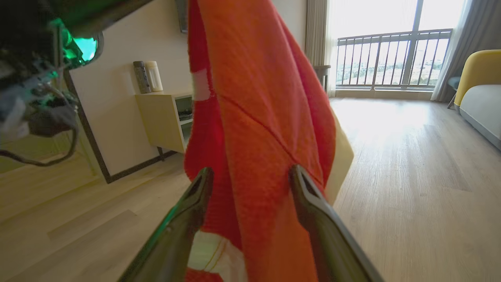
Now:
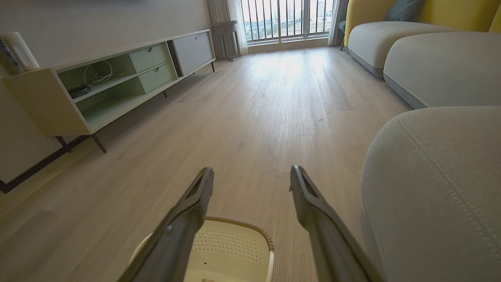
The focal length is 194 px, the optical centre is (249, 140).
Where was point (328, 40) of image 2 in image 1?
[432, 94]
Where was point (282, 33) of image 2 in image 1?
[377, 81]
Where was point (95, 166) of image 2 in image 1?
[179, 180]
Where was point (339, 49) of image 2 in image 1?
[447, 107]
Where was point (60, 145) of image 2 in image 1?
[158, 154]
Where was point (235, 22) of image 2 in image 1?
[328, 66]
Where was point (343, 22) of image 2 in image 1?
[456, 79]
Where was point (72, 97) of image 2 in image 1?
[180, 119]
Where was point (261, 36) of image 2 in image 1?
[352, 81]
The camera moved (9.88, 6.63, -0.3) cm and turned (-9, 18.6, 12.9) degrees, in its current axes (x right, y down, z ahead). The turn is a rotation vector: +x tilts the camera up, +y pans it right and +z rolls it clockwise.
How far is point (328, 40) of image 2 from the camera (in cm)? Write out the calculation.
Same point in image 1: (432, 94)
Lens distortion: too large to triangulate
Depth ≈ 319.9 cm
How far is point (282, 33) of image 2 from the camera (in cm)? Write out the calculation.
Same point in image 1: (377, 81)
Lens distortion: small
Without the rotation = (377, 81) rotated by (9, -18.6, -12.9) degrees = (288, 37)
Shift in x = 288 - 282 = 6 px, too small to triangulate
Depth ≈ 352.6 cm
